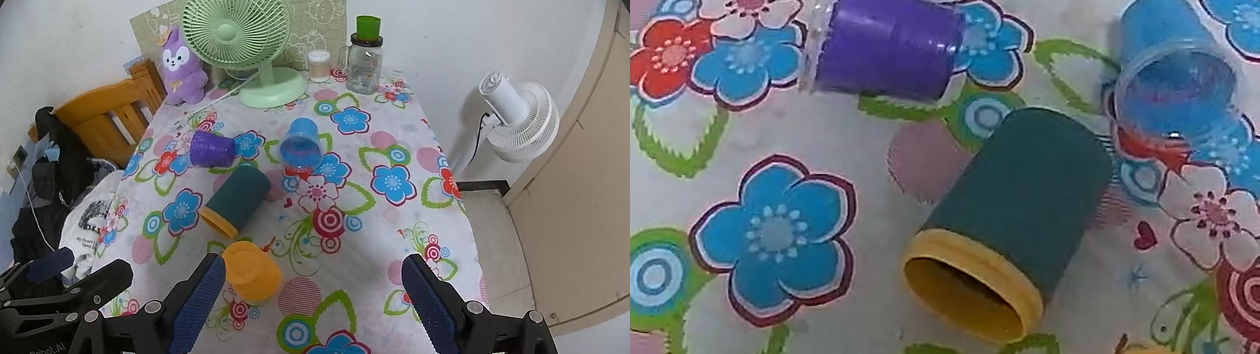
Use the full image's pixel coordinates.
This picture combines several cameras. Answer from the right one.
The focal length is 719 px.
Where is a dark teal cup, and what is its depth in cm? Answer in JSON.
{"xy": [1013, 219], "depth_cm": 31.8}
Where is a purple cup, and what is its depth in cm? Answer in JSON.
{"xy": [891, 32], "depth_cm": 36.5}
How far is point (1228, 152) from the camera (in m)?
0.428
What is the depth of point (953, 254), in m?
0.305
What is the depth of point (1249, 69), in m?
0.471
